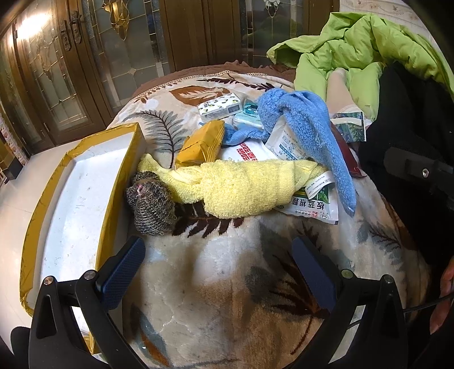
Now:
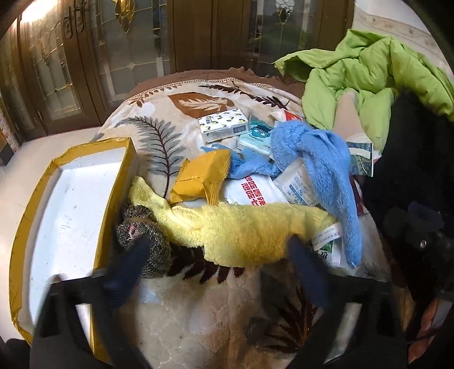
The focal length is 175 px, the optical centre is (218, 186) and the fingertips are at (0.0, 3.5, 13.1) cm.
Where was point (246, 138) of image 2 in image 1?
[241, 116]
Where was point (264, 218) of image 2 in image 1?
[255, 167]
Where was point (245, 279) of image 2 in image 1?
[244, 229]
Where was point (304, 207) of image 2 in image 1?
[294, 161]
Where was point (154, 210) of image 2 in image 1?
[160, 175]
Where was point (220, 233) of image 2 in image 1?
[216, 181]
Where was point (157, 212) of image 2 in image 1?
[162, 176]
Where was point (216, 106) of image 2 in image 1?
[213, 94]
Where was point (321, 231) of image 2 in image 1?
[313, 179]
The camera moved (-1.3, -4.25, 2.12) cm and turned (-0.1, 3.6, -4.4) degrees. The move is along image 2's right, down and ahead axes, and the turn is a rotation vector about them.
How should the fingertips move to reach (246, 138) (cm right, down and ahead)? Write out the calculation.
Same point in image 1: (241, 116)
Lens distortion: too large to triangulate
Depth by eye ≈ 24.8 cm
Right of the camera ≈ 4.1 cm
Down from the camera ≈ -6.9 cm
Offset = (right, down, depth) − fingertips = (4.1, -6.9, 24.8) − (0.0, 3.5, 13.1) = (4.1, -10.4, 11.7) cm
Between the fingers? no
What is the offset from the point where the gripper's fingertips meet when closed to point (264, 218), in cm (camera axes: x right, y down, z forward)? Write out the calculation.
Same point in image 1: (255, 167)
Lens distortion: small
Corrected for the turn = (255, 167) rotated by (0.1, -3.6, 4.4) degrees = (245, 169)
Disparity in y = 169 − 218 = -49 px
Pixels from centre = 169 − 186 = -17 px
Depth = (focal length × move down − pixels from centre × move ahead) ÷ disparity = (175 × (-4.25) − (-17) × 2.12) ÷ (-49) = (-743.75 − (-36.04)) ÷ (-49) = -707.71 ÷ (-49) = 14.4 cm
Right of the camera = (x − centre x) × depth ÷ focal length = (264 − 218) × 14.4 ÷ 175 = 3.8 cm
Down from the camera = (y − centre y) × depth ÷ focal length = (218 − 186) × 14.4 ÷ 175 = 2.6 cm
Offset = (right, down, depth) − fingertips = (3.8, 2.6, 14.4) − (0.0, 3.5, 13.1) = (3.8, -0.9, 1.3) cm
Between the fingers? maybe
